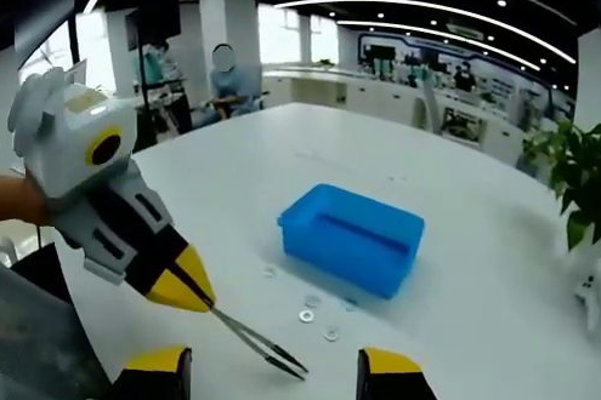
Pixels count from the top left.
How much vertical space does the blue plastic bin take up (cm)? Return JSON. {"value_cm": 5.1}
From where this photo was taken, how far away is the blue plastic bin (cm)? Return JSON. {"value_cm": 34.0}
